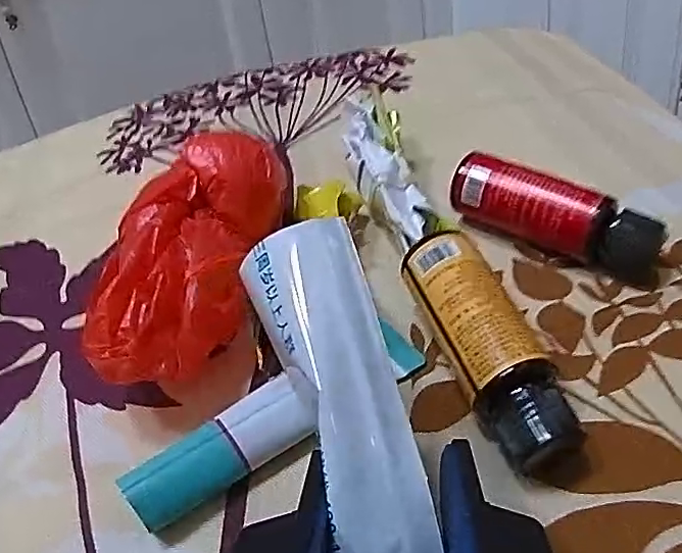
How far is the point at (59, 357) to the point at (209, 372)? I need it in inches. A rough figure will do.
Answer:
Looks like 2 in.
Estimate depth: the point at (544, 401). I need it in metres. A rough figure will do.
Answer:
Its depth is about 0.14 m.
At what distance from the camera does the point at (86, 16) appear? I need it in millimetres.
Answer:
Depth: 892 mm.
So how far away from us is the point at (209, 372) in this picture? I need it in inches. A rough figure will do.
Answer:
Depth: 7 in.
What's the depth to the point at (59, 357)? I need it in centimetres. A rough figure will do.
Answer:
Close to 20 cm.
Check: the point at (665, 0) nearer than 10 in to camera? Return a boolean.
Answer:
false
